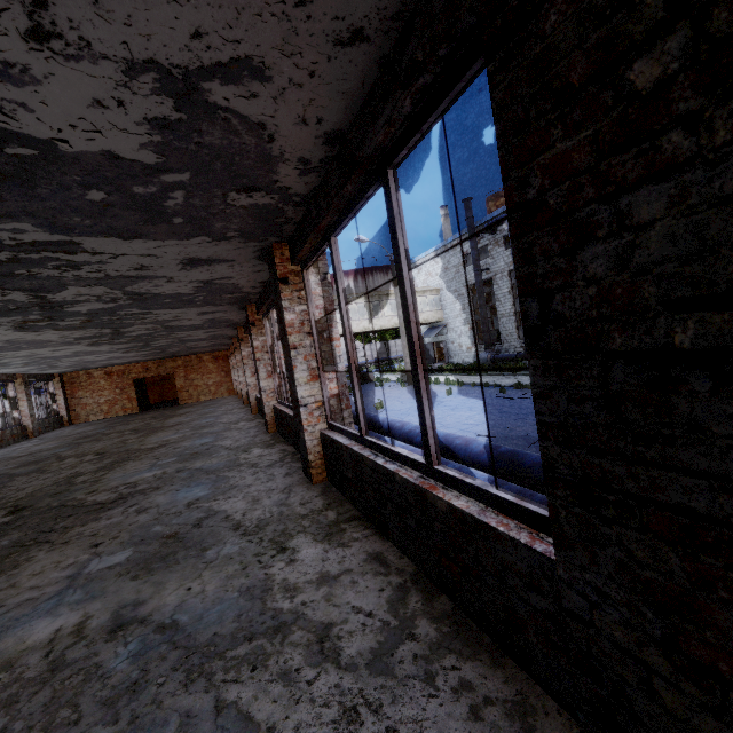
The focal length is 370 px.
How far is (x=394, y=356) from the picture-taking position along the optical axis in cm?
5591

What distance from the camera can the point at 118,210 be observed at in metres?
3.20

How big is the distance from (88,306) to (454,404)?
1267 centimetres

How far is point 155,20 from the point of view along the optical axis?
5.19 ft

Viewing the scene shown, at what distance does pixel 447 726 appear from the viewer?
5.18ft

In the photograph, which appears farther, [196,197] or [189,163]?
[196,197]

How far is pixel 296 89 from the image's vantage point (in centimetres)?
212

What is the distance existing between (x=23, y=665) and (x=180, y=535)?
63.6 inches

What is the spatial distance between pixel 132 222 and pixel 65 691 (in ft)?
11.7

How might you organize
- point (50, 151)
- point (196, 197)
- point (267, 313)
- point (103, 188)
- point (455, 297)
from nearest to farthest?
point (50, 151) < point (103, 188) < point (196, 197) < point (267, 313) < point (455, 297)

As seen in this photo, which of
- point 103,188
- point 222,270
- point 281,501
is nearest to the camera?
point 103,188

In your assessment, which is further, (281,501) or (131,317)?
(131,317)

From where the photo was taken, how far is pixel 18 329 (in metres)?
7.52

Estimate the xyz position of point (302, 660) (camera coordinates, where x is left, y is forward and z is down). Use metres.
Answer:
(0.36, 2.05, 1.64)

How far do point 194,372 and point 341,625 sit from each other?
84.9ft

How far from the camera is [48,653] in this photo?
2.44m

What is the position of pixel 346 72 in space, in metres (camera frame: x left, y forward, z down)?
(0.11, 2.05, -1.64)

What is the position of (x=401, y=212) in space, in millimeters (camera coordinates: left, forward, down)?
(-232, 2434, -1023)

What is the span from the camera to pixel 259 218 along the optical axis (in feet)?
12.7

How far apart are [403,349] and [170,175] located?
22540 millimetres

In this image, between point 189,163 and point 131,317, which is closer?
point 189,163

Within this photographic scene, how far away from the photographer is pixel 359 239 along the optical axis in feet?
78.2

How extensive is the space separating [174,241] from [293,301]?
149 centimetres
